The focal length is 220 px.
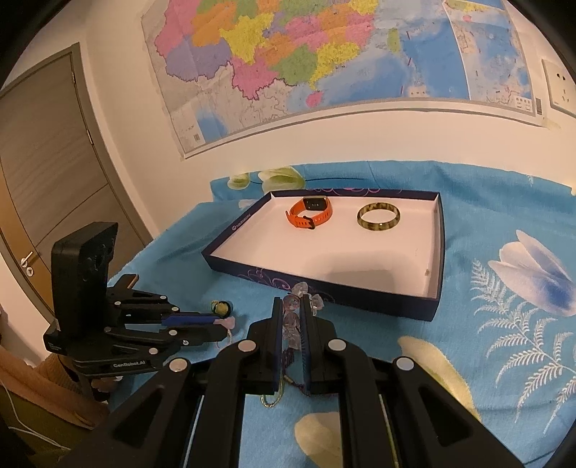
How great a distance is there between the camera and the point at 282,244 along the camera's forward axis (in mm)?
310

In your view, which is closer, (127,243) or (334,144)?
(334,144)

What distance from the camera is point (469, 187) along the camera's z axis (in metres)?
0.26

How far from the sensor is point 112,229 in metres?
0.15

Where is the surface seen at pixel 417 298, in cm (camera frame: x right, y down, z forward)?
(9.7, 3.7, 14.5)

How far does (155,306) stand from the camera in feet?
0.61

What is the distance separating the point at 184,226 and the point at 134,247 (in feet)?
3.21

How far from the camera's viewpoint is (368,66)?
248 mm

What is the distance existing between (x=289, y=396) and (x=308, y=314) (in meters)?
0.10

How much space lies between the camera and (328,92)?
317mm

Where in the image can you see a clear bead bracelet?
(290,317)

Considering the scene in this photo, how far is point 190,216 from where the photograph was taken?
530 millimetres

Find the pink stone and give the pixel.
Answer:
(228, 321)

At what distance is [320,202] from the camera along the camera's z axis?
0.34 metres

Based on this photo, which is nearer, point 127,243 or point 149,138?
point 149,138

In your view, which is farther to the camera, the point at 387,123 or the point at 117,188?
the point at 117,188

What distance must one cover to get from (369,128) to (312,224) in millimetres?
206

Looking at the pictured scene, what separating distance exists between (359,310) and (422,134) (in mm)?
304

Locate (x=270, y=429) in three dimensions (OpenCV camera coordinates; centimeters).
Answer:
(-1.5, 13.5, 12.5)
